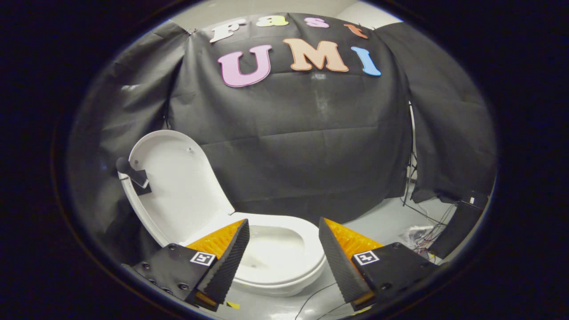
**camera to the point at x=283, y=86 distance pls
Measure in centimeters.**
Roughly 60.7 centimeters

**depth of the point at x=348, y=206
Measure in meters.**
Roughly 0.788 meters

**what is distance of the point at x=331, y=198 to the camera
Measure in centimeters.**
Roughly 76.0 centimeters

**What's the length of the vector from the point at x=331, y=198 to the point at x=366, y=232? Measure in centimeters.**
Roughly 34.1 centimeters

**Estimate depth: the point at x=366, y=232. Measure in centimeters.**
Roughly 68.9 centimeters

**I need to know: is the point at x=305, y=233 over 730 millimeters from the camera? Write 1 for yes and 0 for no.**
0

